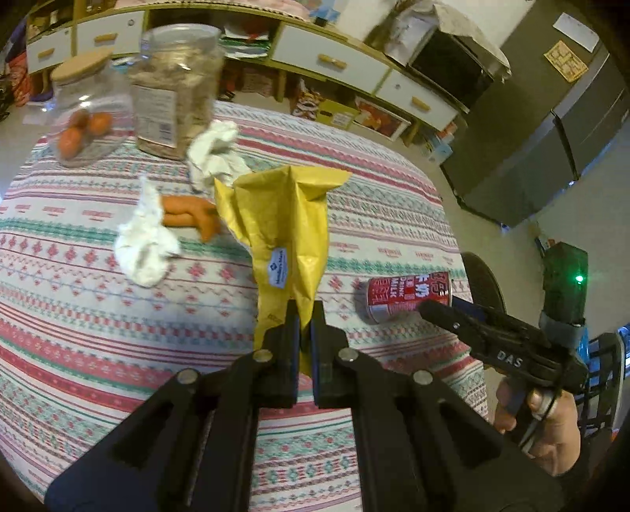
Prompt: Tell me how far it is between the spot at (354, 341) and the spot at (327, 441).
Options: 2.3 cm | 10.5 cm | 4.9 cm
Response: 10.5 cm

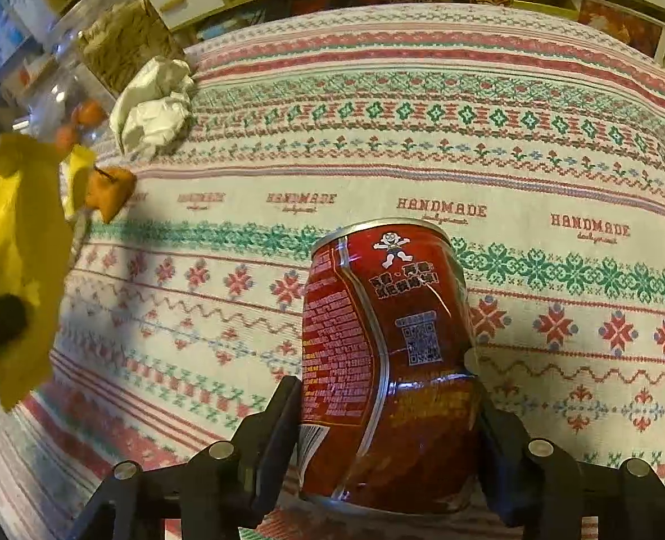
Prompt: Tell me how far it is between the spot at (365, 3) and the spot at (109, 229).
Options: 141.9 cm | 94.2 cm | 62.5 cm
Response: 94.2 cm

